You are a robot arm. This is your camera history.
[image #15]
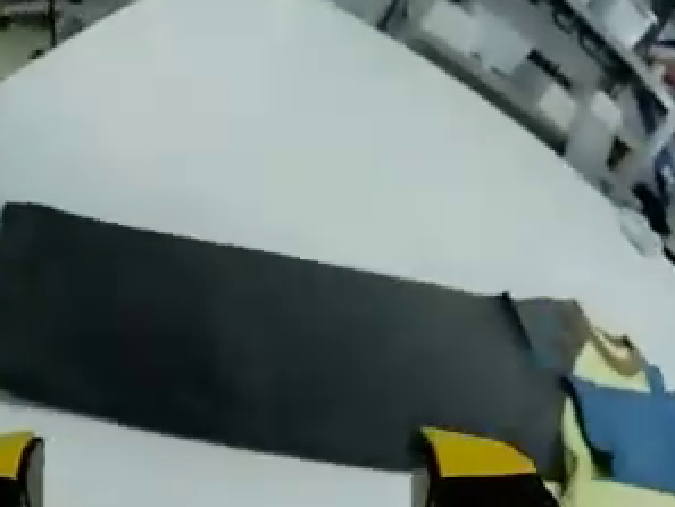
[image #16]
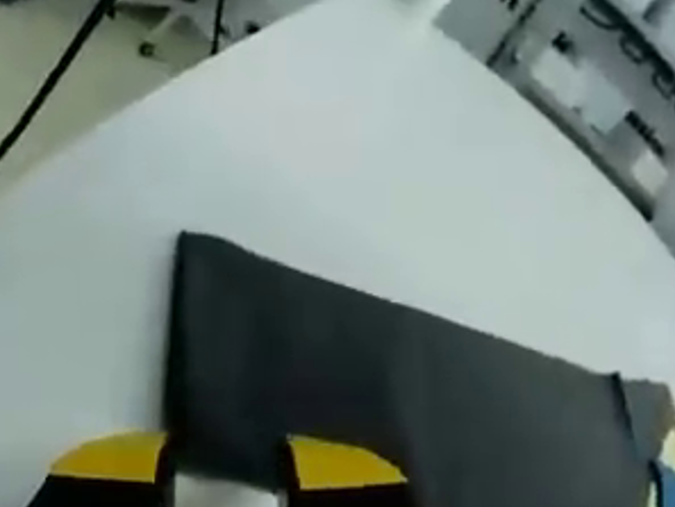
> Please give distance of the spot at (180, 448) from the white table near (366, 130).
That's roughly 0.266 m.
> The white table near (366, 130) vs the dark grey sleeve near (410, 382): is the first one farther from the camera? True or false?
True.
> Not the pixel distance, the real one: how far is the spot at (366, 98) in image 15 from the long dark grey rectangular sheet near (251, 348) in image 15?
0.395 m
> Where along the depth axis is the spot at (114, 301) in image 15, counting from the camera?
0.172 m.
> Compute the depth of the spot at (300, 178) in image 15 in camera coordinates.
Roughly 0.319 m from the viewpoint.
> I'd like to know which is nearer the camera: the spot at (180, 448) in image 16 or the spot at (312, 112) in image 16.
The spot at (180, 448) in image 16 is in front.
